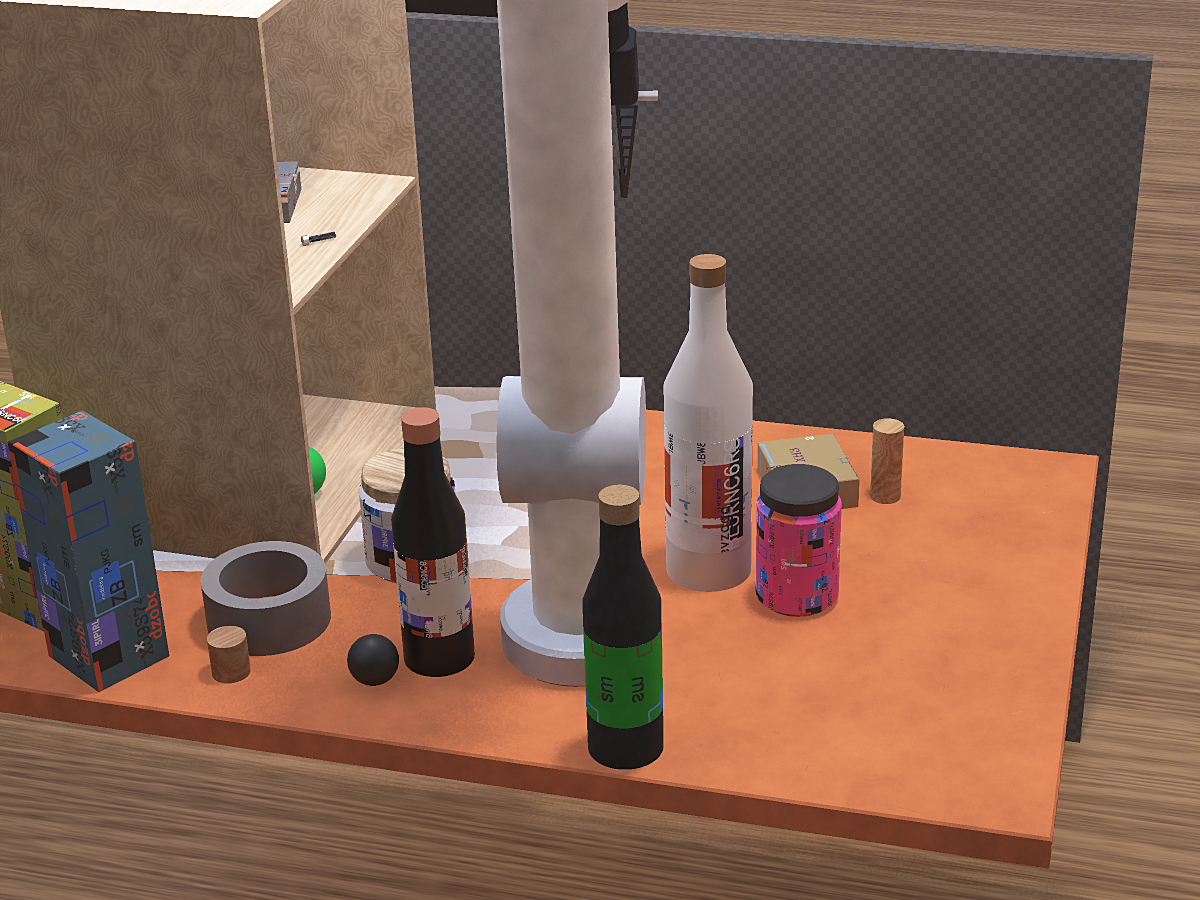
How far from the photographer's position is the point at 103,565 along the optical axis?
1.692 metres

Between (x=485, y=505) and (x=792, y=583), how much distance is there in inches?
13.51

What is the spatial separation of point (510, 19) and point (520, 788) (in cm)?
60.1

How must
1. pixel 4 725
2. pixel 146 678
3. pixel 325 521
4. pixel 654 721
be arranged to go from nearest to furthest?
pixel 654 721 → pixel 146 678 → pixel 325 521 → pixel 4 725

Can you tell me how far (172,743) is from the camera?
2.674m

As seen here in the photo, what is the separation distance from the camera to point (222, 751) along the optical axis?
2.657m

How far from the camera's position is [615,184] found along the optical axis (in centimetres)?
241.4

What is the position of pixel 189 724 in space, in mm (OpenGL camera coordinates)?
(-336, -225, -1712)

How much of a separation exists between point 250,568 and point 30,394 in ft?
0.788

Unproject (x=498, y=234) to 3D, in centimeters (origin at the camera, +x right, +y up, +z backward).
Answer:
(-12.1, 25.6, -248.6)

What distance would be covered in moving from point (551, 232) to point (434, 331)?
1054 mm

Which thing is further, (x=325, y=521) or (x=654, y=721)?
(x=325, y=521)

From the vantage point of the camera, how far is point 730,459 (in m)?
1.779

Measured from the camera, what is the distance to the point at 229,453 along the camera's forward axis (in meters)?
1.847

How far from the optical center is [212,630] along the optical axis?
1.788 metres

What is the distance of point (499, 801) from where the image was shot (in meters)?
2.554

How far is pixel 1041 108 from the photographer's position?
7.346 ft

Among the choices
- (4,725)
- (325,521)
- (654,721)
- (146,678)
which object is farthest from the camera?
(4,725)

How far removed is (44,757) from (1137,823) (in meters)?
1.357

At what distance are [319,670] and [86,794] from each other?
95.8cm

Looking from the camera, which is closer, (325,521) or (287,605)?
(287,605)

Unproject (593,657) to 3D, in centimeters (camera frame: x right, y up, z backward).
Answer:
(-0.5, -15.7, -158.6)
